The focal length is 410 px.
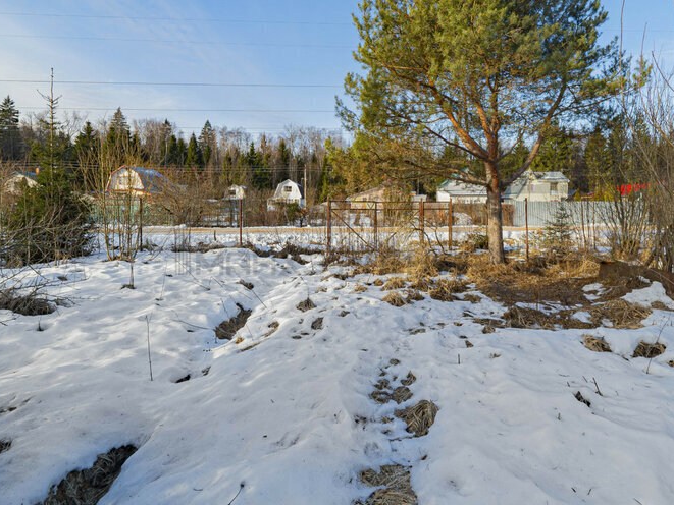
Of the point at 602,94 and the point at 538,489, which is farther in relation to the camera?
the point at 602,94

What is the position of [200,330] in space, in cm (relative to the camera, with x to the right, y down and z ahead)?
(-176, 103, 561)

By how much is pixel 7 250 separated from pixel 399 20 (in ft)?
23.2

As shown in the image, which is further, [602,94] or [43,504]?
[602,94]

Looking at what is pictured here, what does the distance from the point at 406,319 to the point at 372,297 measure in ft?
3.39

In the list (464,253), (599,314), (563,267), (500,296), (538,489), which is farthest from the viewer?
(464,253)

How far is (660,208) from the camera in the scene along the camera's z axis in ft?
19.5

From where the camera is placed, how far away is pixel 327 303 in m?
5.99

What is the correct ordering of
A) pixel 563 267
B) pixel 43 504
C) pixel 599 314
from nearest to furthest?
1. pixel 43 504
2. pixel 599 314
3. pixel 563 267

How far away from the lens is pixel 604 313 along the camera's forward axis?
17.1 ft

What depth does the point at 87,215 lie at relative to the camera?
9.99 metres

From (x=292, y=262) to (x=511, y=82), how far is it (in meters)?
6.44

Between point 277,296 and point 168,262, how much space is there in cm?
378

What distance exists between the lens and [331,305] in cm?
582

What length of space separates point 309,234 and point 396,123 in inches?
299

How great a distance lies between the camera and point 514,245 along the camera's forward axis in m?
12.3

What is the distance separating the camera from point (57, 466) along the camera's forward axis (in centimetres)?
269

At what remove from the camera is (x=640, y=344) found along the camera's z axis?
3.97m

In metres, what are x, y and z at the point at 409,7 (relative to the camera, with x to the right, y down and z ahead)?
(1.42, -4.69, 7.67)

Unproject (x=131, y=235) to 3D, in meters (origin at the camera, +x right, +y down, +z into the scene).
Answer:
(-4.75, -0.39, 10.17)

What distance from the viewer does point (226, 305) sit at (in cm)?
666

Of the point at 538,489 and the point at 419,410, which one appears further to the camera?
the point at 419,410

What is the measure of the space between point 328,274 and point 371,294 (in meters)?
2.07
